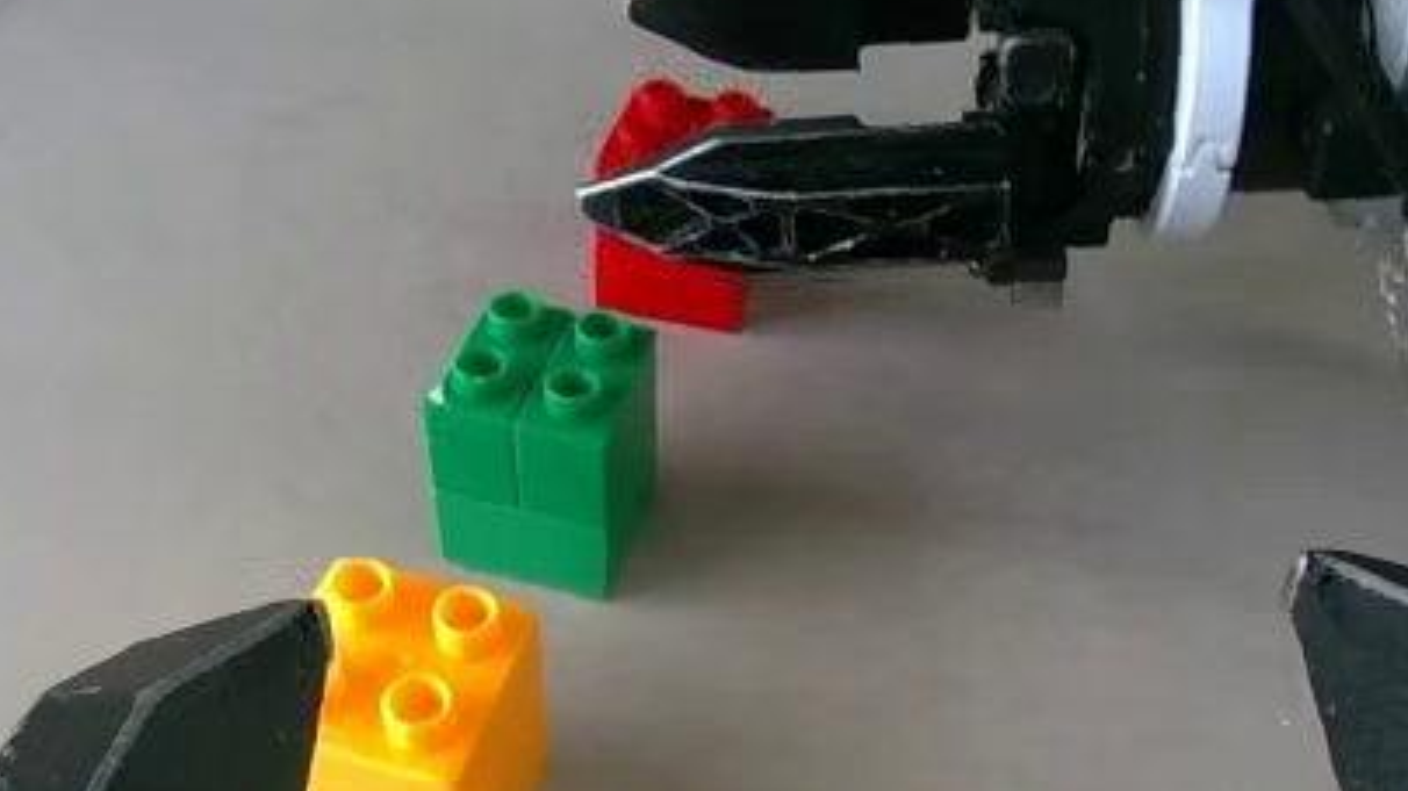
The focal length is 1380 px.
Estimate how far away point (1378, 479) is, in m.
0.260
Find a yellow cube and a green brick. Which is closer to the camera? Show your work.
Yellow cube: at (426, 775), depth ≈ 17.4 cm
Green brick: at (496, 367), depth ≈ 22.5 cm
Compare the depths: 17.4 < 22.5
Closer to the camera: yellow cube
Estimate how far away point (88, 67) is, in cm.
35.6
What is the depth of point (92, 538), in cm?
24.1
